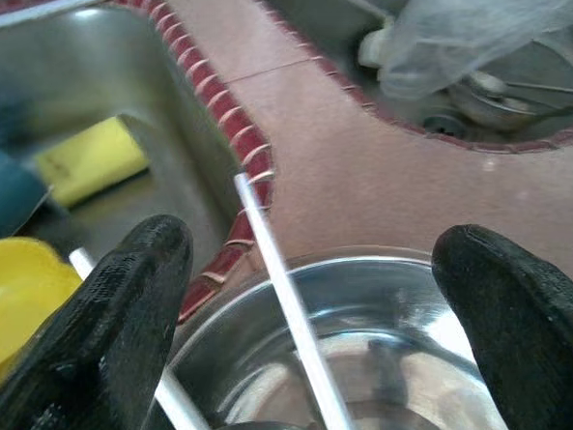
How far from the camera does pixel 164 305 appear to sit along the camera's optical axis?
0.272ft

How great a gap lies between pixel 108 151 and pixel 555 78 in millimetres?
502

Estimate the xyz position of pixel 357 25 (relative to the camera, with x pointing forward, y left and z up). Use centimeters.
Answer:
(46.3, -8.5, 22.9)

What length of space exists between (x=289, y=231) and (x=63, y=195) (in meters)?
0.292

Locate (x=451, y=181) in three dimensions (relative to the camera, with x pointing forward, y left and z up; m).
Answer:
(0.188, -0.080, 0.017)

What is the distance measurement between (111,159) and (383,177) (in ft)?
0.995

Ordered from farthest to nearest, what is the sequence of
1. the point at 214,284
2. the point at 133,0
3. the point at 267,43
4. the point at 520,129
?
the point at 520,129
the point at 133,0
the point at 267,43
the point at 214,284

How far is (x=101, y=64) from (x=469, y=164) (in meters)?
0.337

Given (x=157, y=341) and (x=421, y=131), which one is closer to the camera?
(x=157, y=341)

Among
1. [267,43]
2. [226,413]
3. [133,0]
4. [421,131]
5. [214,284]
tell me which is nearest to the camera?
[226,413]

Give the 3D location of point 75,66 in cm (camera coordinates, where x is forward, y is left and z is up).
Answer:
(35.7, 19.5, 13.8)

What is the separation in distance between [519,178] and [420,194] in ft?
0.164

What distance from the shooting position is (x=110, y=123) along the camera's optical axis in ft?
1.336

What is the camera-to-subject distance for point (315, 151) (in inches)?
8.15

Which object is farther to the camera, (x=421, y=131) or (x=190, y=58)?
(x=190, y=58)

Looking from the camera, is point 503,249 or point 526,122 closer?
point 503,249

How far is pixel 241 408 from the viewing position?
133 mm

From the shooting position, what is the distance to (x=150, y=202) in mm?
390

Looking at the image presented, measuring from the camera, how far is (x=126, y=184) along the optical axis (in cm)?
39.8

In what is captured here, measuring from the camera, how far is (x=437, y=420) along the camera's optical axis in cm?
12.7

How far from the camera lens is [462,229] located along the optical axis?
0.093 meters

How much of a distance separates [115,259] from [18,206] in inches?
12.61

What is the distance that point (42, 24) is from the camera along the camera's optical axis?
0.321m
